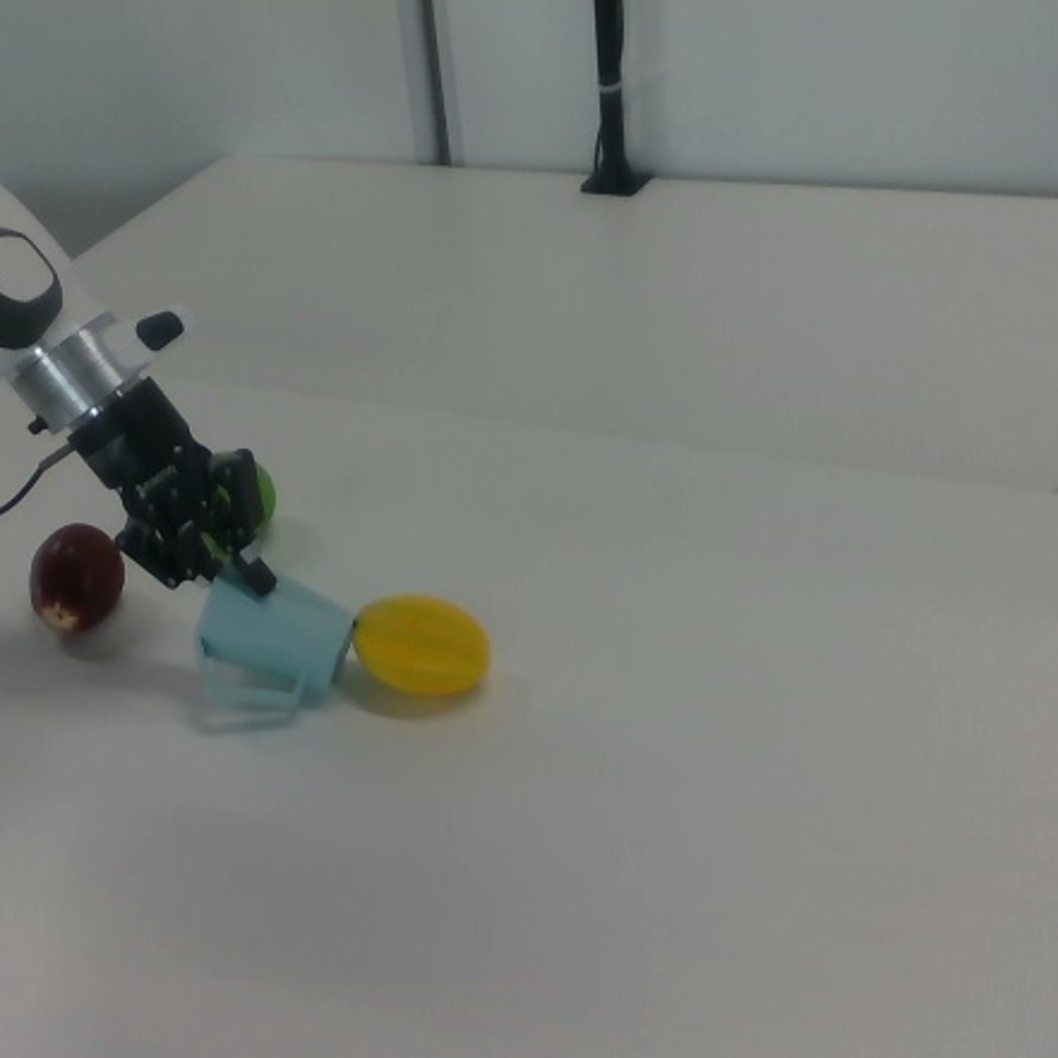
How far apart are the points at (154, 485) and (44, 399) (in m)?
0.101
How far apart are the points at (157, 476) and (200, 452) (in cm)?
3.5
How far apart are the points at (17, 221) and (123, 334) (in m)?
0.103
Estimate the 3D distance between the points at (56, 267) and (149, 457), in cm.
14.5
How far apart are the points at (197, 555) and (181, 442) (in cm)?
8.9
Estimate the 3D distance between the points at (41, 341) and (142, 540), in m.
0.174
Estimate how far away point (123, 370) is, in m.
1.009
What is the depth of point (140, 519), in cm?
106.3
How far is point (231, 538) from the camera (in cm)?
104.4
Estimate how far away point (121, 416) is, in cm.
100.9
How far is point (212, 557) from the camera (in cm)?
107.8
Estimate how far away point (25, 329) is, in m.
0.927
